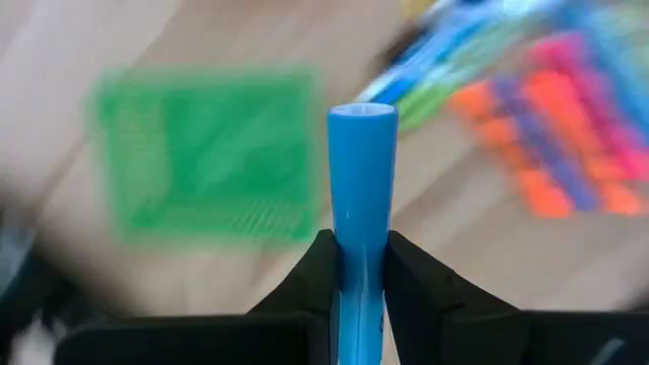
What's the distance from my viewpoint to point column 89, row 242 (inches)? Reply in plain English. From where the picture was taken, point column 89, row 242 is about 12.5 inches away.
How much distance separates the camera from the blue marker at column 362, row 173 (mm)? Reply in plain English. The blue marker at column 362, row 173 appears at a camera distance of 84 millimetres.
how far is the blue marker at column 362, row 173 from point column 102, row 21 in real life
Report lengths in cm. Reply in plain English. Measured in 3D, the distance from point column 102, row 21 to the blue marker at column 362, row 173 is 29.3 centimetres.
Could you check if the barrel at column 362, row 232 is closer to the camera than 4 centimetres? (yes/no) no
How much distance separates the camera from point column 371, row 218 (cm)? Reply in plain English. In camera coordinates, point column 371, row 218 has a depth of 8.8 centimetres.
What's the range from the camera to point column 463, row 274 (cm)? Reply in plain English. From where the picture was taken, point column 463, row 274 is about 28.2 centimetres away.
